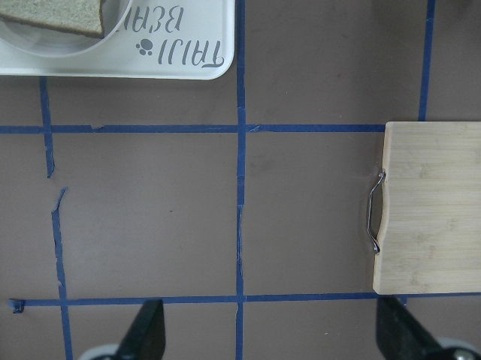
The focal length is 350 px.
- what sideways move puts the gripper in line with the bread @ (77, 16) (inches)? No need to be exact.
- 8 in left
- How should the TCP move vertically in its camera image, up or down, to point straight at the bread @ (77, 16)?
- up
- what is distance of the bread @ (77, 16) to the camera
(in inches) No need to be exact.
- about 15 in
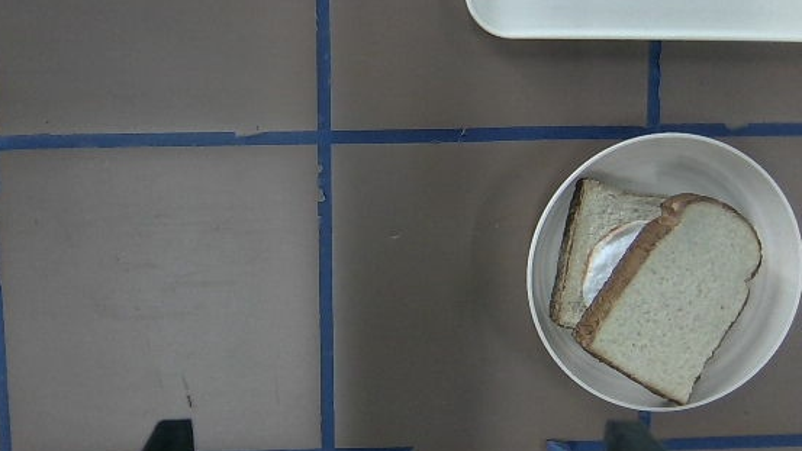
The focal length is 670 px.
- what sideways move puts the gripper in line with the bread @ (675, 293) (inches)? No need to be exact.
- 8 in right
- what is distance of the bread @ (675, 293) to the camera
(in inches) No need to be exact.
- about 18 in
